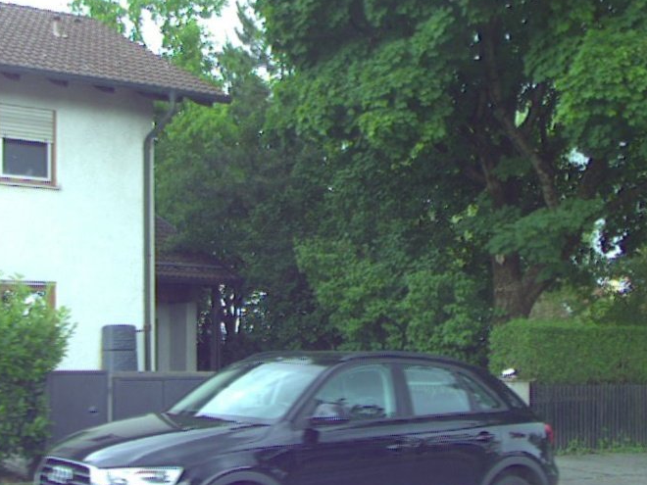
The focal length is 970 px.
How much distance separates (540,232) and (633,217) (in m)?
8.54

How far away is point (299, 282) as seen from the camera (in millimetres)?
19906

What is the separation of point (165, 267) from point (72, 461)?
14.3 meters

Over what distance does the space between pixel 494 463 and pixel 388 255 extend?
425 inches

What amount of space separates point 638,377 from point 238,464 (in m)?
13.0

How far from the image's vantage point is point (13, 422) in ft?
34.0

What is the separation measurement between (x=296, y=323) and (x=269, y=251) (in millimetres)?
1634

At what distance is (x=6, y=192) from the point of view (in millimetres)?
15030

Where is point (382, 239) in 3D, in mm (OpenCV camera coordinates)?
(1057, -33, 19558)

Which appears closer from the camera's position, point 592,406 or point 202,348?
point 592,406

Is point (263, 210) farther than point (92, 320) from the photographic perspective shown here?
Yes

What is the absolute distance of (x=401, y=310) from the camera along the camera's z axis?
714 inches

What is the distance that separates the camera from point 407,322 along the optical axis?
18.0m

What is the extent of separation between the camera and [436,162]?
781 inches

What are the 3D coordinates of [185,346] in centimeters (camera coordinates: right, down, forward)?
(-325, 235, 2273)

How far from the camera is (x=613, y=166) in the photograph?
19.0 m

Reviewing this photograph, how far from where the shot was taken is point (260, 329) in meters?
20.5

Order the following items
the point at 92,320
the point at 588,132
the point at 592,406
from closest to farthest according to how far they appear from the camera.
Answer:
the point at 588,132
the point at 92,320
the point at 592,406

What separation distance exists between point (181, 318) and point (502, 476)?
15.7m

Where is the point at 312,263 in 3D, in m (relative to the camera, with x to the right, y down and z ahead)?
(-0.26, 0.38, 18.48)

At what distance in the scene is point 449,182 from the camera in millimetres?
22207

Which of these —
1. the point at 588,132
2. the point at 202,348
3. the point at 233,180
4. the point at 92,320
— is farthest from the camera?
the point at 202,348
